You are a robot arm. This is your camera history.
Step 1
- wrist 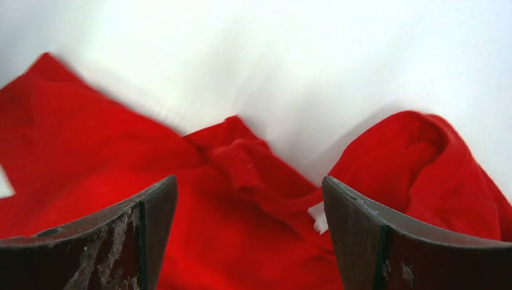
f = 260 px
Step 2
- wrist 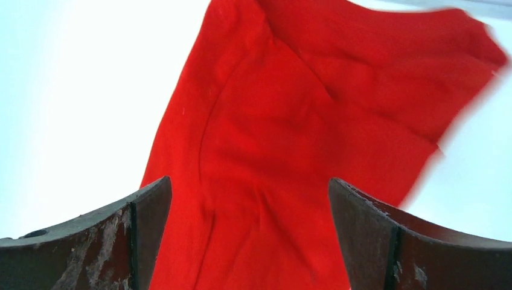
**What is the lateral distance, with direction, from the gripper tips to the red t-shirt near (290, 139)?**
3.8 centimetres to the right

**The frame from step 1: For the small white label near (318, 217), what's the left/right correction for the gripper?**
4.7 centimetres to the right

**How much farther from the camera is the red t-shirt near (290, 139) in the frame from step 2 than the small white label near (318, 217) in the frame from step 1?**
8.3 centimetres

